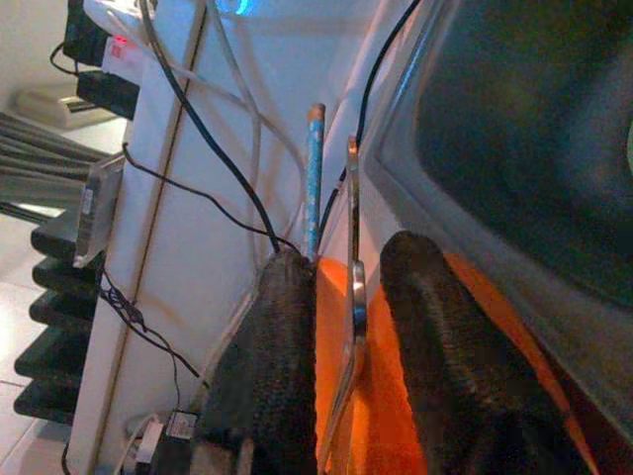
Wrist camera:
which one is more distant the spot at pixel <218, 303> or the spot at pixel <273, 86> Answer: spot at pixel <218, 303>
Give me the range from the camera to the spot at pixel <453, 74>. (in mm) Leave out the unit. Answer: 338
Camera-wise, the spot at pixel <208, 280> or the spot at pixel <147, 21>, which is closer? Answer: spot at pixel <147, 21>
Estimate the distance from the camera to the spot at pixel <441, 196>. (in mm) Leave out the unit. Answer: 259
